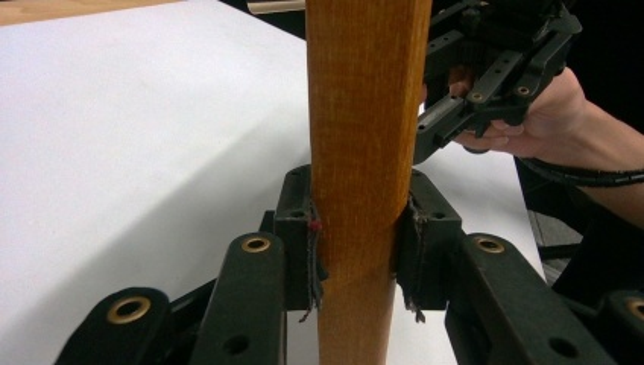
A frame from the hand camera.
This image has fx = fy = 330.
[request] So which is further, the surface at (266, 84) or the surface at (337, 297)?
[reply] The farther one is the surface at (266, 84).
[request] How far is it from the surface at (337, 297) over to the surface at (467, 326)? Report lengths in m.
[reply] I'd say 0.035m.
[request] Quick one: depth of the surface at (102, 107)? Report lengths in m.
[reply] 0.245m.
[request] Does the surface at (471, 178) lie farther from the camera than the surface at (597, 321)?
[reply] Yep
